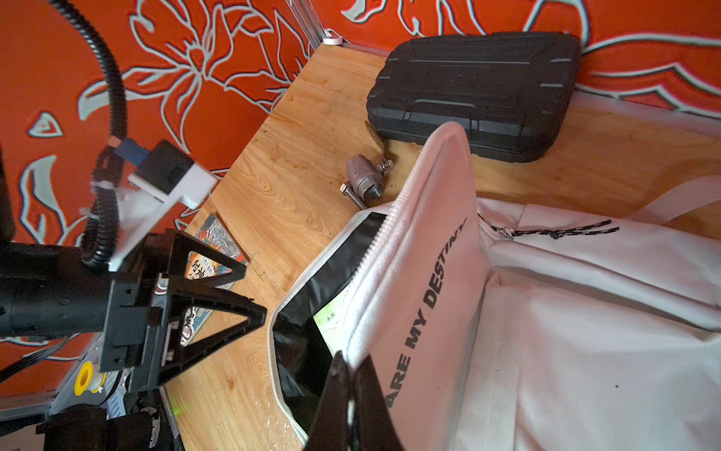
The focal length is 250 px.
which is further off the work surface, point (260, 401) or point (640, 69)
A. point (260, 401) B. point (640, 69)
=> B. point (640, 69)
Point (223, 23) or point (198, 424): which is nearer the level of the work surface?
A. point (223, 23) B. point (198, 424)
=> B. point (198, 424)
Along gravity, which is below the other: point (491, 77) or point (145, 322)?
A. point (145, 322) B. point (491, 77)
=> B. point (491, 77)
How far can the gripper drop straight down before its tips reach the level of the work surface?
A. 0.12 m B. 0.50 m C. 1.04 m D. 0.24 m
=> D. 0.24 m
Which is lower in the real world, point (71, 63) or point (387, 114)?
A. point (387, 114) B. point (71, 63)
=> A. point (387, 114)
